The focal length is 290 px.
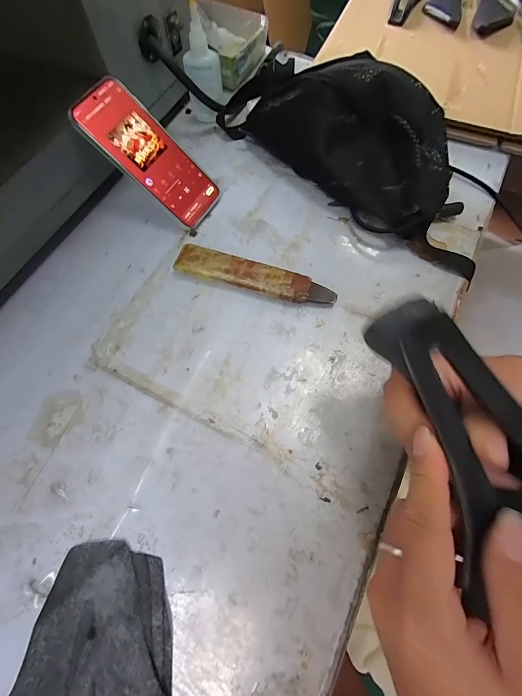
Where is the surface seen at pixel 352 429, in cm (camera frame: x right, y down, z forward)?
(9.1, 8.2, 29.4)

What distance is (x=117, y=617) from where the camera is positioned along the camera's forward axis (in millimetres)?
227

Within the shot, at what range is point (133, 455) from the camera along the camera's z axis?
0.925 ft

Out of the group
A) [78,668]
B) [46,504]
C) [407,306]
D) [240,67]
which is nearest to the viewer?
[407,306]

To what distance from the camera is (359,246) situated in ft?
1.215

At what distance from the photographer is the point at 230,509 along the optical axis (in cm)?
26.7

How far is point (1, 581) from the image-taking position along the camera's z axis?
0.243m

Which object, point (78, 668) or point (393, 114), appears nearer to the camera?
point (78, 668)

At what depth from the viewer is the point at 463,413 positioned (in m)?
0.167

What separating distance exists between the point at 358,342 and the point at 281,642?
277mm

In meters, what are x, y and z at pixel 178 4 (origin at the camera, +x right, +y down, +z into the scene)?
(-0.102, -0.425, 0.376)

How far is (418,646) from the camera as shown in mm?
135

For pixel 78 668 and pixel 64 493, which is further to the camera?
pixel 64 493

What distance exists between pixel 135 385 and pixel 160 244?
0.185m

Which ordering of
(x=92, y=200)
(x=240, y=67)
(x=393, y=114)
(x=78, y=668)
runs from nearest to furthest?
(x=78, y=668)
(x=393, y=114)
(x=92, y=200)
(x=240, y=67)

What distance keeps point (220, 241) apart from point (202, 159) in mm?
144

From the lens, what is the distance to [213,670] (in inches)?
8.74

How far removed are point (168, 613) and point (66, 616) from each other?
0.267 feet

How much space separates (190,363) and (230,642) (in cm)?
24.2

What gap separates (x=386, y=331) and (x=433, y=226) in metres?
0.281

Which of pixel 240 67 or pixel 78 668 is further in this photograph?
pixel 240 67

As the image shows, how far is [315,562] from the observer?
0.251m

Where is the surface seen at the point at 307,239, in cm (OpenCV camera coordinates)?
(5.9, -13.6, 37.8)
